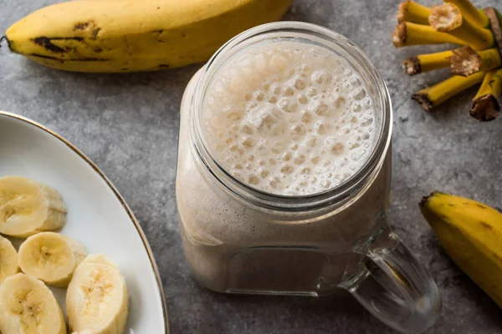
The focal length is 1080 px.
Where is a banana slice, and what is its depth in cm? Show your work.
Position in the image: (51, 257)
Opposite edges: (18, 255), (83, 260)
Size in pixels = √((83 − 18)² + (260 − 255)²) = 65 px
Actual size ≈ 2.8 cm
Distance = focal length × actual size / size in pixels = 1080 × 2.8 / 65 = 46.5 cm
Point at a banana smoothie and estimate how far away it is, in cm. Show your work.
Position in the image: (284, 160)
Opposite edges: (259, 290), (299, 43)
Size in pixels = √((299 − 259)² + (290 − 43)²) = 250 px
Actual size ≈ 9.7 cm
Distance = focal length × actual size / size in pixels = 1080 × 9.7 / 250 = 41.9 cm
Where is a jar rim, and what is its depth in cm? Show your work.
Position in the image: (278, 198)
Opposite edges: (201, 73), (376, 168)
Size in pixels = √((376 − 201)² + (168 − 73)²) = 199 px
Actual size ≈ 7.3 cm
Distance = focal length × actual size / size in pixels = 1080 × 7.3 / 199 = 39.6 cm
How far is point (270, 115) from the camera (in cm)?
41.0
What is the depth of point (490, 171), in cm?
51.0
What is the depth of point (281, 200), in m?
0.383
